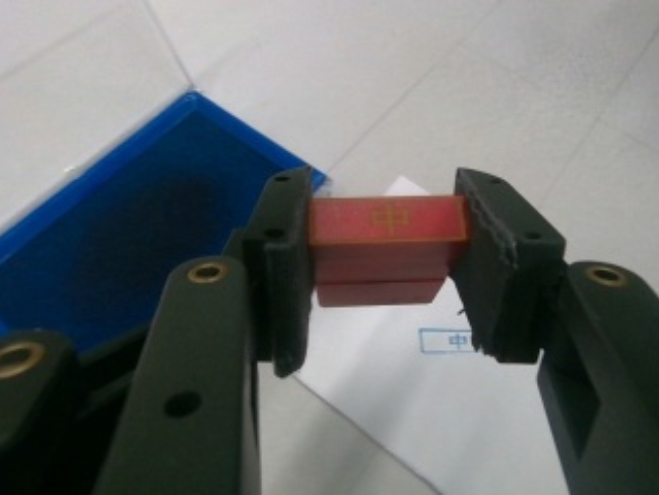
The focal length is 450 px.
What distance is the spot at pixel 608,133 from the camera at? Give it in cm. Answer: 23.6
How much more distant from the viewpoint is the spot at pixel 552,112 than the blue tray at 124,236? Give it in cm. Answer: 5.8
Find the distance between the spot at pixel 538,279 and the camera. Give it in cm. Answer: 8.1
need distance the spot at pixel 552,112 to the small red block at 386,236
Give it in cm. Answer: 19.6
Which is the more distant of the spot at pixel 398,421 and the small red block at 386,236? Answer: spot at pixel 398,421
